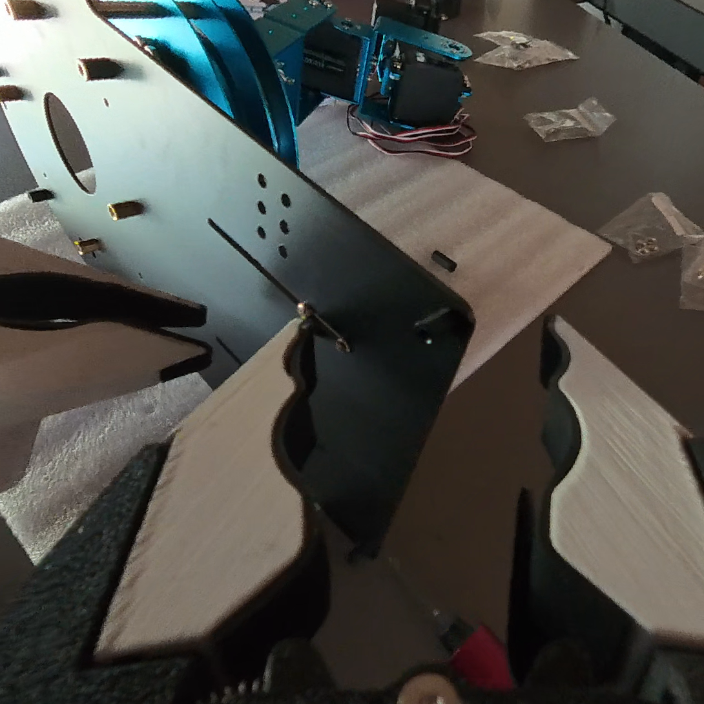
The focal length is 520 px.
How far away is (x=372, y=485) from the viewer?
0.170 metres

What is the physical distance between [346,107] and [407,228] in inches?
5.86

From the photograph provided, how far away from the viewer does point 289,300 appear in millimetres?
161

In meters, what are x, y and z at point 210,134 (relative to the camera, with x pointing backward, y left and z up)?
(-0.155, 0.037, 0.060)

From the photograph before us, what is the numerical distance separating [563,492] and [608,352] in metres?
0.201

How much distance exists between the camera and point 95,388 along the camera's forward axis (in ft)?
0.472

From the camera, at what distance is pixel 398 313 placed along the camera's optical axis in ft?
0.408

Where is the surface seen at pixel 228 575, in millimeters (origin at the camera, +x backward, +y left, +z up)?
(-71, 15, -29)

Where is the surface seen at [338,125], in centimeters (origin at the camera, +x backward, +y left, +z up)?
(-39.2, 0.5, 16.3)

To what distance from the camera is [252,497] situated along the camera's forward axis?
0.082m

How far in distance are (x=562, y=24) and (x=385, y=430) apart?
1.748 feet

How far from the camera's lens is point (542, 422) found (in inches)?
8.94

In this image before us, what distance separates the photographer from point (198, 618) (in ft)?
0.217

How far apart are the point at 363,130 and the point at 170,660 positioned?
37.8cm

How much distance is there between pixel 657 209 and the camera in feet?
1.007

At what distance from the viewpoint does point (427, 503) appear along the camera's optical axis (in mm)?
210
